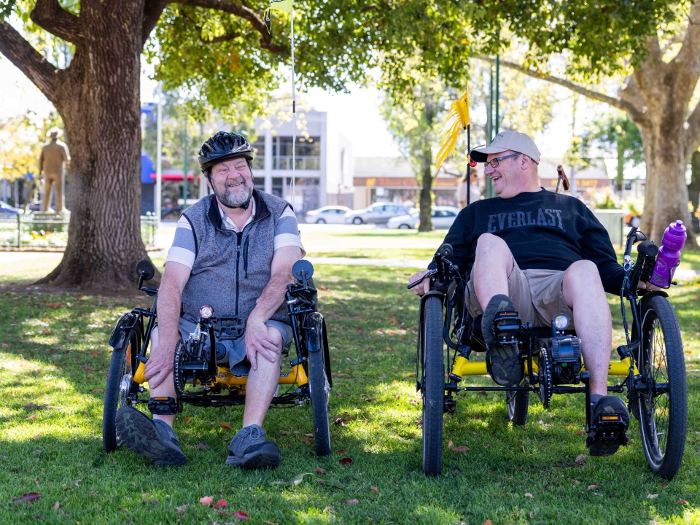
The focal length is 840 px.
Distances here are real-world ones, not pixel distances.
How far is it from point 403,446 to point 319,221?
46118mm

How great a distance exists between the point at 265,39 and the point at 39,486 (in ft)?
33.5

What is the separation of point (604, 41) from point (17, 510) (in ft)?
33.1

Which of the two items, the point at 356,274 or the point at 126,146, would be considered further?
the point at 356,274

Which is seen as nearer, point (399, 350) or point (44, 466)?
point (44, 466)

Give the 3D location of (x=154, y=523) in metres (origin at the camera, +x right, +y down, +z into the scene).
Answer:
(-0.70, 0.94, 3.01)

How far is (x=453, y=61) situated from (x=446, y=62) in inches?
7.0

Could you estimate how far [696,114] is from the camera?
1895 centimetres

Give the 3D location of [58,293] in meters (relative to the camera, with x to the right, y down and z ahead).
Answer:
(-3.31, 0.35, 9.58)

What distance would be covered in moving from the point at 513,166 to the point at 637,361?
1.12 meters

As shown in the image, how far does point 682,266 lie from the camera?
15.8m

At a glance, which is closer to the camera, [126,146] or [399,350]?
[399,350]

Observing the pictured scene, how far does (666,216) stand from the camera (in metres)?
19.2

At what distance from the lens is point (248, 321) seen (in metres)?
3.82

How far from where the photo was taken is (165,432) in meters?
3.64

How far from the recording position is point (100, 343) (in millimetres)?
6947

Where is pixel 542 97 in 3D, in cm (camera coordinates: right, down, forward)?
(701, -601, 3023)

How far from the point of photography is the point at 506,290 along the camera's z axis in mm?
3594

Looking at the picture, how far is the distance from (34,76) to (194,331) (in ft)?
23.7

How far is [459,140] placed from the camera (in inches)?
1415

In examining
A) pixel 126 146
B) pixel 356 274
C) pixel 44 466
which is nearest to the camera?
pixel 44 466

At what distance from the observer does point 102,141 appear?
9.48 m

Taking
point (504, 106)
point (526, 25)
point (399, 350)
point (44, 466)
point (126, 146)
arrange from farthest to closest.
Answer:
point (504, 106) > point (526, 25) > point (126, 146) > point (399, 350) > point (44, 466)
